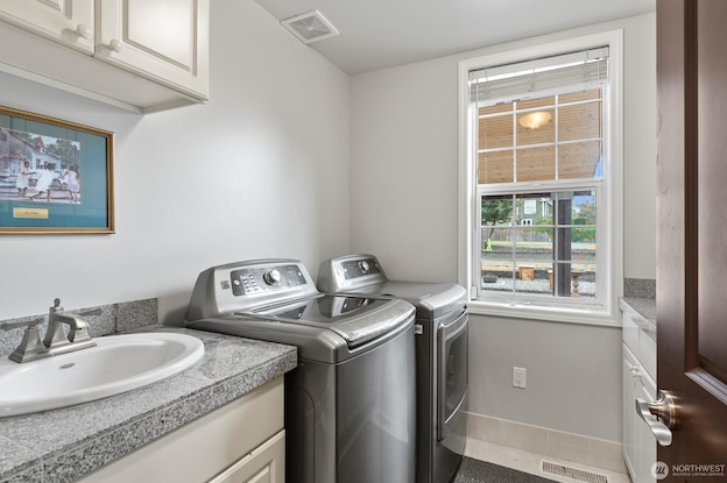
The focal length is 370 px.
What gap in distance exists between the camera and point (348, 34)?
2.28 m

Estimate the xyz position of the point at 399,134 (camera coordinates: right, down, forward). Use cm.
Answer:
(26, -78, 271)

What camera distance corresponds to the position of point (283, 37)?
7.21 feet

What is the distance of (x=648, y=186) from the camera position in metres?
2.06

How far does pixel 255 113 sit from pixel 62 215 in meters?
1.07

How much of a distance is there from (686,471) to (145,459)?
101 centimetres

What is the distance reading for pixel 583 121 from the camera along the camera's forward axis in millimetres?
2286

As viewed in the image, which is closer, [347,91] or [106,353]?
[106,353]

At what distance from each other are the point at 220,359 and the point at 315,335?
0.90ft

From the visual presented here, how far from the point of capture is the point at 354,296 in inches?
75.0

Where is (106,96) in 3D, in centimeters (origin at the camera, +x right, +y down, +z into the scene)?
(-88, -50, 129)

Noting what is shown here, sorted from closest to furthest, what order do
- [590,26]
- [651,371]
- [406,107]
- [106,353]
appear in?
[106,353]
[651,371]
[590,26]
[406,107]

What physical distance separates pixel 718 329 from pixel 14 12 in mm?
1449

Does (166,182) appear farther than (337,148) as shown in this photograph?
No

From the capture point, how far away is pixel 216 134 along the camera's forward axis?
1761 mm

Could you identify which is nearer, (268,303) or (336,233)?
(268,303)

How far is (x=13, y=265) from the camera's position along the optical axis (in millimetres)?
1089

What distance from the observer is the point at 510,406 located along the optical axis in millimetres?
2344

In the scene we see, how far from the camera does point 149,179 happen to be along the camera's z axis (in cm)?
147

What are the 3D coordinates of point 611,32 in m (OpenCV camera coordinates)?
(1.40, -1.19, 2.11)

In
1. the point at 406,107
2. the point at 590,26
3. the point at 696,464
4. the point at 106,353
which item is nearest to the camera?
the point at 696,464

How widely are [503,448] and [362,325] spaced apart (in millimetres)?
1679

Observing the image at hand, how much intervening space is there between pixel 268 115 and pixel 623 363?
2386 millimetres
